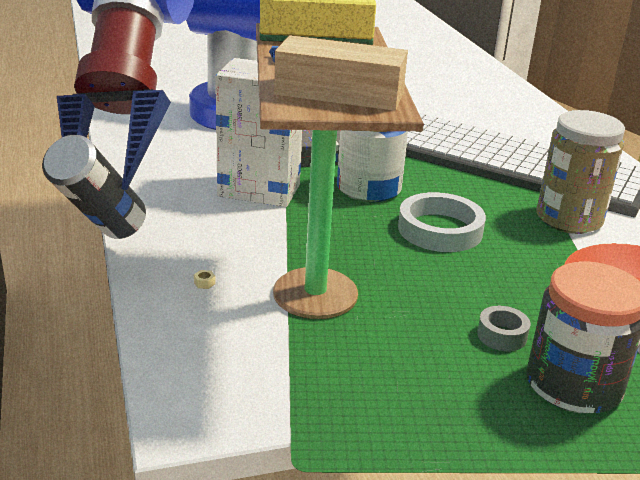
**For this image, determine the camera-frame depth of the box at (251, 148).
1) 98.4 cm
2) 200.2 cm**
1

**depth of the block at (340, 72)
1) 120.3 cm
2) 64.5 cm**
2

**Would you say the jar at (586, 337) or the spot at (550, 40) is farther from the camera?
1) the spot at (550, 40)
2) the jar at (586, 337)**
1

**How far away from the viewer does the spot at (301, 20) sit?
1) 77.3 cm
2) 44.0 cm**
1

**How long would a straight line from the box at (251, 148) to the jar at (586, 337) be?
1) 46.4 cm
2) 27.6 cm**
1

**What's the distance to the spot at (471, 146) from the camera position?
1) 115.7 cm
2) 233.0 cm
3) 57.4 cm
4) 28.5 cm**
1

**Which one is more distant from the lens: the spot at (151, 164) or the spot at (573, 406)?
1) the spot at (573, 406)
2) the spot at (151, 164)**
2

